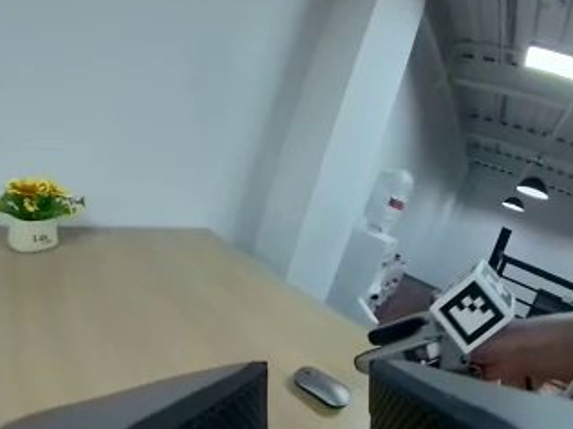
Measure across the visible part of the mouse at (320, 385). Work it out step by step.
Real size ≈ 10.1 cm
Endpoints: (298, 370), (347, 403)
Apparent size = sqrt((347 - 298)^2 + (403 - 370)^2) = 59 px
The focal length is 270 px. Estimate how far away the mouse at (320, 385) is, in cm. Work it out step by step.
Distance from the camera = focal length * real size / apparent size = 270 * 10.1 / 59 = 46.2 cm
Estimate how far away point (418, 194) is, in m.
3.47
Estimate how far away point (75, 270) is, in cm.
48.8
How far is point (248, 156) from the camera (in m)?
1.15
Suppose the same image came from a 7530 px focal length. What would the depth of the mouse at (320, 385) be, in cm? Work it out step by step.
Distance from the camera = focal length * real size / apparent size = 7530 * 10.1 / 59 = 1289.0 cm
